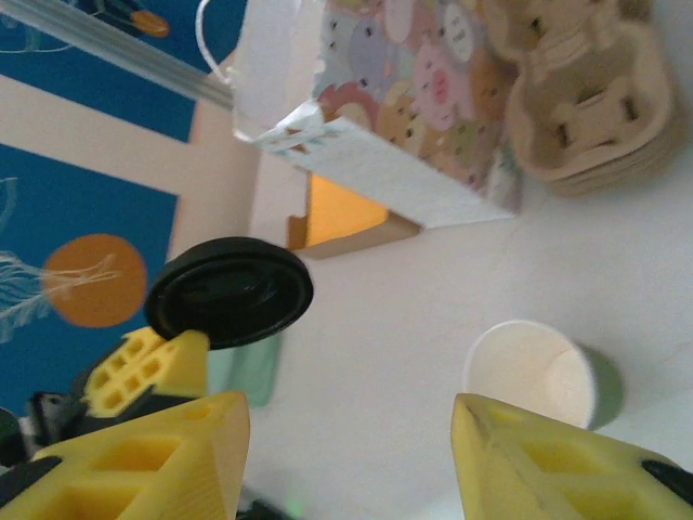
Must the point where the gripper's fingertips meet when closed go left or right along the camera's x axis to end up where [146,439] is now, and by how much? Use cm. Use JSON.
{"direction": "left", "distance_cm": 3.5}

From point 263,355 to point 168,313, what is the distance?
1.535ft

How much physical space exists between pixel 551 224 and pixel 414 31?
215mm

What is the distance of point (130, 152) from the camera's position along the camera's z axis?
78.2 cm

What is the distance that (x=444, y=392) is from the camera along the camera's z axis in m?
0.448

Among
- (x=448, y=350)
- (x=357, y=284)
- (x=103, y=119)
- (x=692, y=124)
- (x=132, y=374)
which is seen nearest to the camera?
(x=132, y=374)

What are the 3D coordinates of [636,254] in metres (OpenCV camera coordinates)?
(0.235, -0.005, 0.340)

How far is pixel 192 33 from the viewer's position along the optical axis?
73.5 cm

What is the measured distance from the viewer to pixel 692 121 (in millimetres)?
322

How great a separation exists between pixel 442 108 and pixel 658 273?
0.690ft

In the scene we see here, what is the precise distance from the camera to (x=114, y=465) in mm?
68

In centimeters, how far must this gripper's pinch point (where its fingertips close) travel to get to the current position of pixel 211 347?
18.2

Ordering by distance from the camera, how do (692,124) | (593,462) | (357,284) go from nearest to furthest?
(593,462), (692,124), (357,284)

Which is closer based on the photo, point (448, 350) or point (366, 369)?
point (448, 350)

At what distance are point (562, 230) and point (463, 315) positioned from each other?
0.422ft

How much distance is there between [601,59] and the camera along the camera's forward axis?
31.3 cm

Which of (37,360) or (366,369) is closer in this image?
(366,369)

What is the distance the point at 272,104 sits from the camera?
0.299 metres

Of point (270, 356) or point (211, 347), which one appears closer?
point (211, 347)

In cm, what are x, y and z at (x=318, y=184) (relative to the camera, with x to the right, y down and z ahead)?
(-4.0, -11.8, 66.8)

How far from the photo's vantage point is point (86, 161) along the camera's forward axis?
0.732 metres

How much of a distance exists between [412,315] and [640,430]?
243 mm

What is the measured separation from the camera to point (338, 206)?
24.31 inches

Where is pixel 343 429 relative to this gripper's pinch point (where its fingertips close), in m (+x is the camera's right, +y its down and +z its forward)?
(-0.002, 0.185, 0.453)

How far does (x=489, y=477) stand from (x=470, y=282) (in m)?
0.396

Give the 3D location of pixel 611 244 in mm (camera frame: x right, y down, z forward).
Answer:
(225, -13, 355)

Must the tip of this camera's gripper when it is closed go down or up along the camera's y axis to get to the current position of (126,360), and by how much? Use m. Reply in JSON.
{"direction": "down", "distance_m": 0.023}
